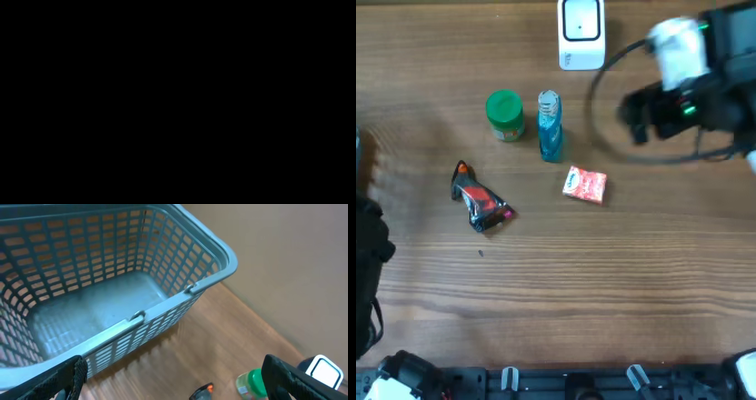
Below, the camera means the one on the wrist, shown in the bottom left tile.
- the jar at pixel (251, 383) target offset from the gripper tips (inches): 8 right, then 12 down, then 9 forward
- side offset from the jaws to the basket at pixel (206, 258) (inches): 3 right
